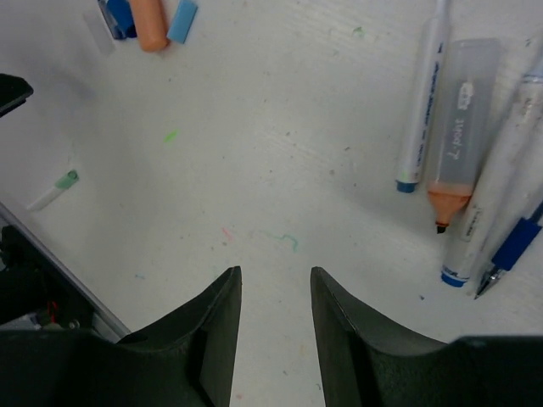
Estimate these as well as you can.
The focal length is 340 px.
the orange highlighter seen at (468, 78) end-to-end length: 10.2 cm
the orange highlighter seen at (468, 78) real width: 2.5 cm
